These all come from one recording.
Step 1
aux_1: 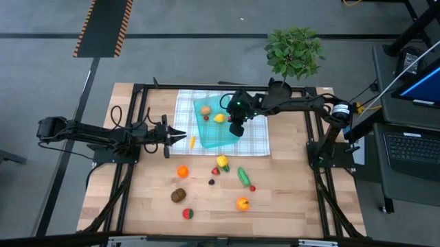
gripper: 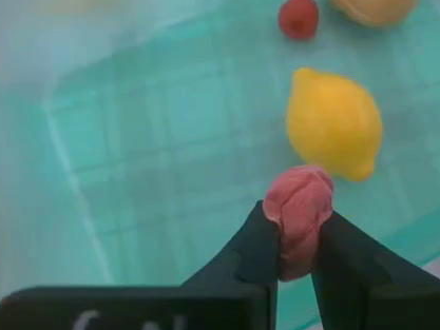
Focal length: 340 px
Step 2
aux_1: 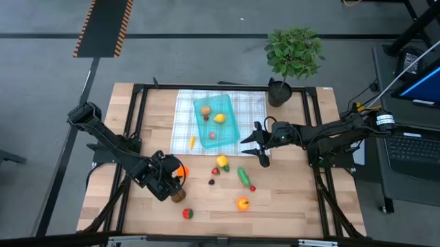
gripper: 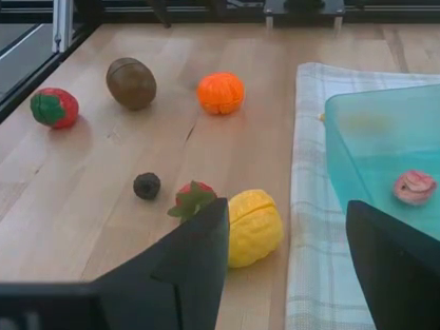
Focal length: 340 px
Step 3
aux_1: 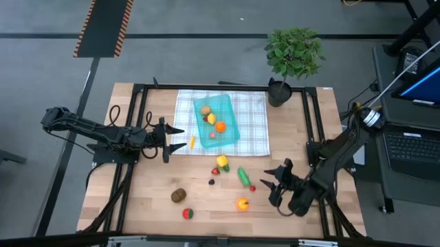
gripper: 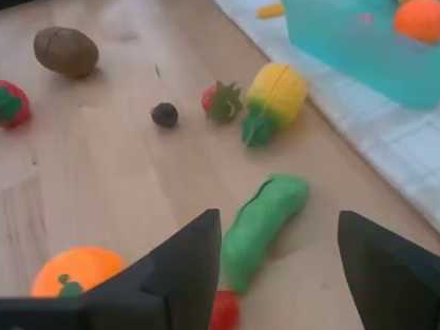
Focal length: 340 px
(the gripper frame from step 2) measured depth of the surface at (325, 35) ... 0.499 meters
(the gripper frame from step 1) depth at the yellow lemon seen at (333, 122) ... 0.149 meters
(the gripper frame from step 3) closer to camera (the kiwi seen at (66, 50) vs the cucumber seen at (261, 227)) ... the cucumber
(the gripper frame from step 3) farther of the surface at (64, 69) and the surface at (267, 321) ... the surface at (64, 69)
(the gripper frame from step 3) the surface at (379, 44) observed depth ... 0.275 meters
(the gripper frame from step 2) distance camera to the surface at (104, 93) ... 0.446 meters
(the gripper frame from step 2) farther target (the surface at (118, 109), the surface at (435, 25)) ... the surface at (435, 25)
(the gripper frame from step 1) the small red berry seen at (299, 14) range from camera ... 0.187 meters
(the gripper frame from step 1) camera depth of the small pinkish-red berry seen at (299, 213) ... 0.085 meters
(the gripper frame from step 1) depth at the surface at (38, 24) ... 0.232 meters
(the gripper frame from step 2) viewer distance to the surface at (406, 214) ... 0.261 meters
